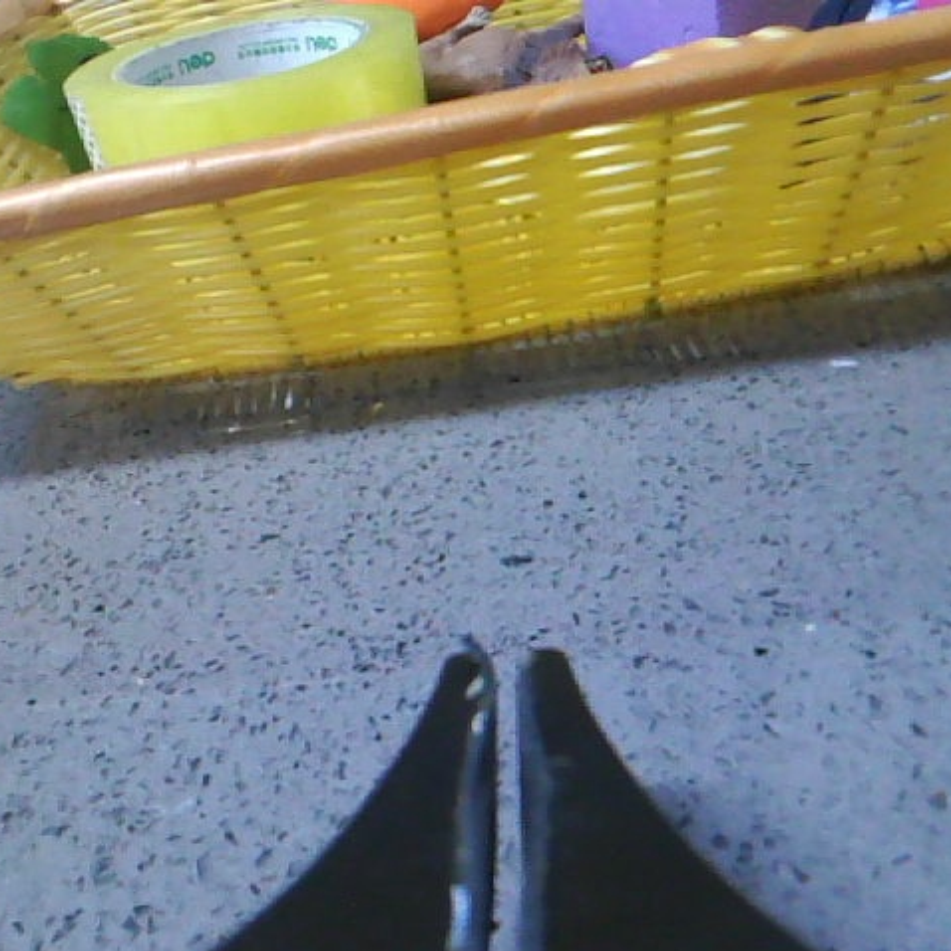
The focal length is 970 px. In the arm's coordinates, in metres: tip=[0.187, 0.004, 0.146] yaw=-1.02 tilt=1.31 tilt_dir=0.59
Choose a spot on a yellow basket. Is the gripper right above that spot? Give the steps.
Yellow basket: pixel (725, 170)
Where the gripper would land: (539, 895)
Gap right in the image ~ 0.053 m
Gap up in the image ~ 0.123 m
Image right, in the arm's axes = (cos(yaw), sin(yaw)) = (cos(-1.02), sin(-1.02)) = (0.523, -0.852)
Image up, in the arm's axes = (-sin(yaw), cos(yaw)) = (0.852, 0.523)
Move = gap right * image right + gap up * image up = 0.053 * (0.523, -0.852) + 0.123 * (0.852, 0.523) = (0.133, 0.019) m
New position = tip + move = (0.187, 0.004) + (0.133, 0.019) = (0.320, 0.023) m
Length of the move = sqrt(0.133**2 + 0.019**2) = 0.134 m
Lined up (within 0.02 m)? 0.134 >= 0.02, so no
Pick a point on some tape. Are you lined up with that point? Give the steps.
Tape: pixel (349, 78)
Where the gripper would land: (539, 895)
Gap right in the image ~ -0.036 m
Gap up in the image ~ 0.224 m
Image right, in the arm's axes = (cos(yaw), sin(yaw)) = (cos(-1.02), sin(-1.02)) = (0.523, -0.852)
Image up, in the arm's axes = (-sin(yaw), cos(yaw)) = (0.852, 0.523)
Move = gap right * image right + gap up * image up = -0.036 * (0.523, -0.852) + 0.224 * (0.852, 0.523) = (0.172, 0.148) m
New position = tip + move = (0.187, 0.004) + (0.172, 0.148) = (0.359, 0.152) m
Length of the move = sqrt(0.172**2 + 0.148**2) = 0.227 m
Lined up (within 0.02 m)? 0.227 >= 0.02, so no
